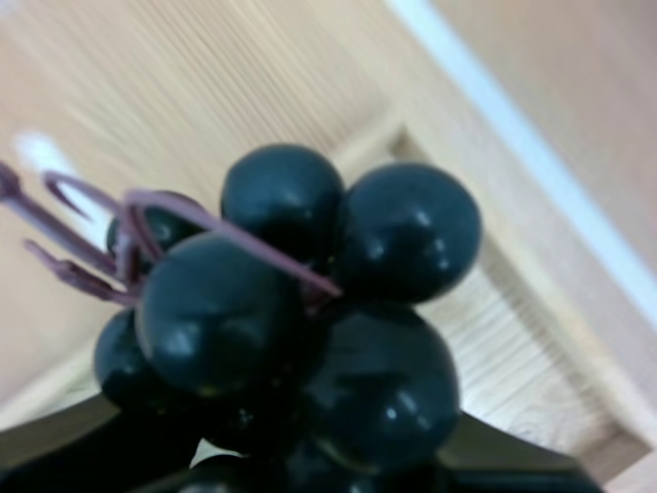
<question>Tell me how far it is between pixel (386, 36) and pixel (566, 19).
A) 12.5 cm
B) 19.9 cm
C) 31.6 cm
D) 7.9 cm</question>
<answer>D) 7.9 cm</answer>
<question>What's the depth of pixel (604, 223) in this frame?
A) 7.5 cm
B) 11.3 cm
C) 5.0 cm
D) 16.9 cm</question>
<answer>D) 16.9 cm</answer>
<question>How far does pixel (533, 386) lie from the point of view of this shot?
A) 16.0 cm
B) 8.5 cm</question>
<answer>A) 16.0 cm</answer>
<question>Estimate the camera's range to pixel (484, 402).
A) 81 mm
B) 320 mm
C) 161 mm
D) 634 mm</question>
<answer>C) 161 mm</answer>
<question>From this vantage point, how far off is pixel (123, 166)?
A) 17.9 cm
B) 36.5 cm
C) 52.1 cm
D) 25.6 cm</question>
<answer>A) 17.9 cm</answer>
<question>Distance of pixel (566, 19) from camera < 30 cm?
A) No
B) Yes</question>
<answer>B) Yes</answer>
